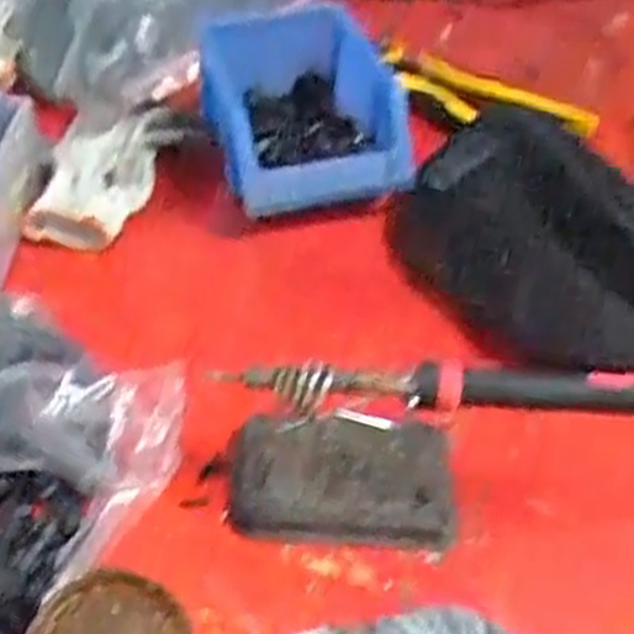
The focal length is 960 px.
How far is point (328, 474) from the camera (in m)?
0.52
